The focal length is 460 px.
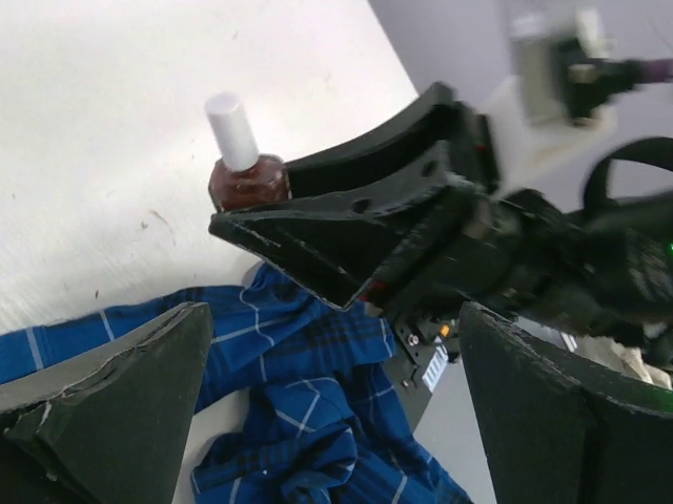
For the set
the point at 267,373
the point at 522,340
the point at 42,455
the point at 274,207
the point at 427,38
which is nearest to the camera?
the point at 42,455

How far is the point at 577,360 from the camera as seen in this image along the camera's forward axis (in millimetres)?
93

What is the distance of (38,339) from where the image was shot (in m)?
0.274

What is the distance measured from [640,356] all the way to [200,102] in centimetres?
80.2

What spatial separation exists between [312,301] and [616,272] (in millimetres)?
280

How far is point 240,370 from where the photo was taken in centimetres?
39.0

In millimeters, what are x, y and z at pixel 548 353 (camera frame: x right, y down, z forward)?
(46, 22, 97)

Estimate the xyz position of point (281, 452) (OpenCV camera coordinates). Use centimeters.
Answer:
(-3.9, 14.1, 31.9)

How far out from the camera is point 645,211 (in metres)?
0.182

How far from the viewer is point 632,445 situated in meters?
0.060

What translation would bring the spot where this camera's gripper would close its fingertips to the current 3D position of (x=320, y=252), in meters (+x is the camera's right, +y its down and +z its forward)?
(-0.006, -0.020, 0.072)

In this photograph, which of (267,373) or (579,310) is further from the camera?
(267,373)

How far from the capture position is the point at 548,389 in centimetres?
8.4

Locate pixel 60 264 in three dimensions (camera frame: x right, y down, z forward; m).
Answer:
(-0.204, 0.009, 0.334)

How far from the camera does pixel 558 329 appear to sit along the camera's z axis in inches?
9.39

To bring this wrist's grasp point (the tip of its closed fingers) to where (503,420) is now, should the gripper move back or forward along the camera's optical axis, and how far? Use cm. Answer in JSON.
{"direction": "back", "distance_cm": 4.2}

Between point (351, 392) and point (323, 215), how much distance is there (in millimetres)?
286

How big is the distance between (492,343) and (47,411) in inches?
3.76

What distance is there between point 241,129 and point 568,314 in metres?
0.180

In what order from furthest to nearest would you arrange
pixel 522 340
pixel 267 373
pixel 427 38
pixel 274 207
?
pixel 427 38
pixel 267 373
pixel 274 207
pixel 522 340

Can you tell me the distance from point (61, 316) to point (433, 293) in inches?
10.61

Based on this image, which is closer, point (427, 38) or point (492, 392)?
point (492, 392)

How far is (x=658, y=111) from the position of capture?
63.8 centimetres

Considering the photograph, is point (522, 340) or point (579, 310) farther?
point (579, 310)

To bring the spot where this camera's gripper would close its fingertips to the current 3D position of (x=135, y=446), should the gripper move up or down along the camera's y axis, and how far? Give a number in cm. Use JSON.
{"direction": "down", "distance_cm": 2.1}

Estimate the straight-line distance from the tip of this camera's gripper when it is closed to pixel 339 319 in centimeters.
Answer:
28.7

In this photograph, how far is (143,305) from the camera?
336 mm
